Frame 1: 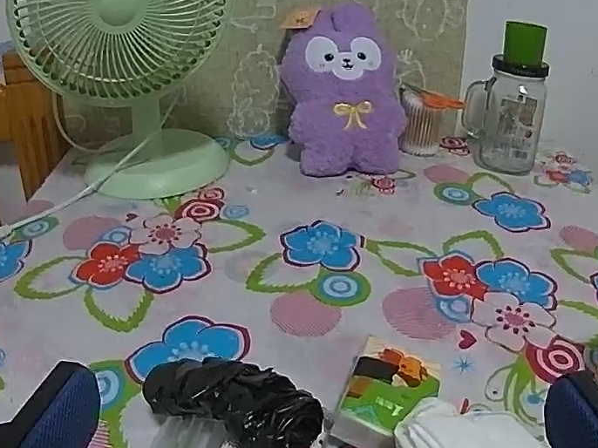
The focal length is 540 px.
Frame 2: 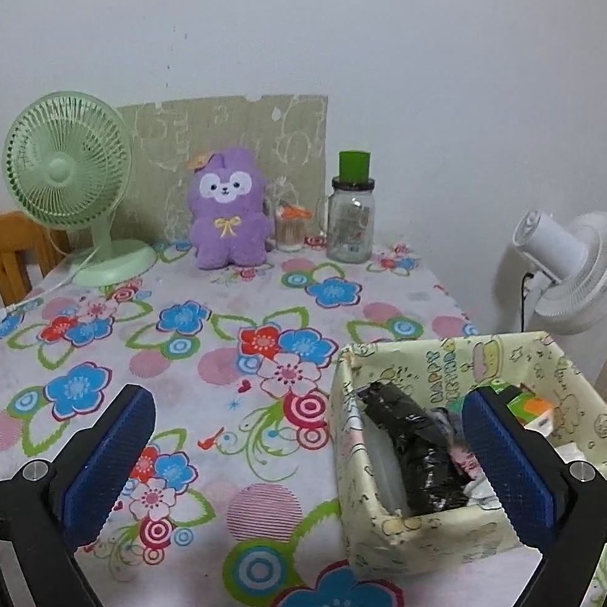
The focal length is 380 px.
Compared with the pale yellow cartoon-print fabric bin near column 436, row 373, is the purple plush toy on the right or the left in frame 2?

left

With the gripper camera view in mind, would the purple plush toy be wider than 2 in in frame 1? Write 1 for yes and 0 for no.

1

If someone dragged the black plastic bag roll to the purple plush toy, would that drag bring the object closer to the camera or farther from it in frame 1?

farther

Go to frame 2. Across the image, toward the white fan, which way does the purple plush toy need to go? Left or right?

right

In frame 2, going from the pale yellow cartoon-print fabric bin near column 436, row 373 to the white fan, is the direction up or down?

up

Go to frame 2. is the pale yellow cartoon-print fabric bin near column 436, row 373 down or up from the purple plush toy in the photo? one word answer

down

